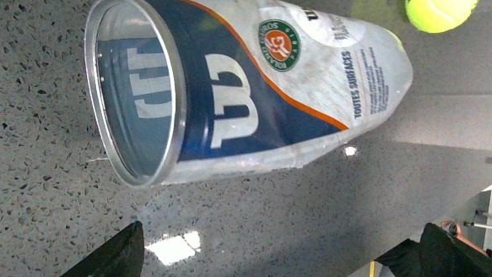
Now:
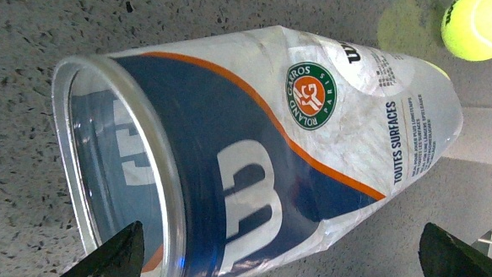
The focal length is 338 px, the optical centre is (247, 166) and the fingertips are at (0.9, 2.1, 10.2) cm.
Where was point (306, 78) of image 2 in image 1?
[275, 31]
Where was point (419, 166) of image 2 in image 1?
[375, 106]
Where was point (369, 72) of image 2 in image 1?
[325, 28]
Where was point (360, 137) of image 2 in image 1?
[323, 79]
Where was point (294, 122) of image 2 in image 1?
[267, 63]
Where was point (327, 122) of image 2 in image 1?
[294, 66]
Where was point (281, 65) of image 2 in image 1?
[254, 20]
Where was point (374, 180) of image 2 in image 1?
[337, 113]
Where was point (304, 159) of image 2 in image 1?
[276, 92]
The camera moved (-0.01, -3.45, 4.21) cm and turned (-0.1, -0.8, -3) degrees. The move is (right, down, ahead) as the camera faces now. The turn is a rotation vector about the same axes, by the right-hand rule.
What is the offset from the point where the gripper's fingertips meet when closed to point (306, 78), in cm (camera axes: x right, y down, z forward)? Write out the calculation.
Same point in image 1: (275, 31)
Lens distortion: small
Corrected for the turn = (275, 31) rotated by (0.1, 0.8, 3) degrees = (287, 32)
Shift in y = 32 - 78 = -46 px
Pixels from centre = 32 - 166 = -134 px
Depth = (focal length × move down - pixels from centre × move ahead) / shift = (338 × (-3.45) - (-134) × 4.21) / (-46) = (-1166.1 - (-564.14)) / (-46) = -601.96 / (-46) = 13.1 cm
Right of the camera = (x - centre x) × depth / focal length = (306 - 247) × 13.1 / 338 = 2.3 cm
Down from the camera = (y - centre y) × depth / focal length = (78 - 166) × 13.1 / 338 = -3.4 cm
Offset = (right, down, depth) - fingertips = (2.3, -3.4, 13.1) - (0.9, 2.1, 10.2) = (1.4, -5.5, 2.9) cm
Would closing now pinch that exact spot? no
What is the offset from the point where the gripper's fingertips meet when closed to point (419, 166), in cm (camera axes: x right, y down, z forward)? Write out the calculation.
Same point in image 1: (375, 106)
Lens distortion: small
Corrected for the turn = (375, 106) rotated by (0.1, 0.8, 3) degrees = (383, 112)
Shift in y = 112 - 166 = -54 px
Pixels from centre = 112 - 166 = -54 px
Depth = (focal length × move down - pixels from centre × move ahead) / shift = (338 × (-3.45) - (-54) × 4.21) / (-54) = (-1166.1 - (-227.34)) / (-54) = -938.76 / (-54) = 17.4 cm
Right of the camera = (x - centre x) × depth / focal length = (419 - 247) × 17.4 / 338 = 8.9 cm
Down from the camera = (y - centre y) × depth / focal length = (166 - 166) × 17.4 / 338 = 0.0 cm
Offset = (right, down, depth) - fingertips = (8.9, 0.0, 17.4) - (0.9, 2.1, 10.2) = (8.0, -2.1, 7.2) cm
Would closing now pinch that exact spot? no
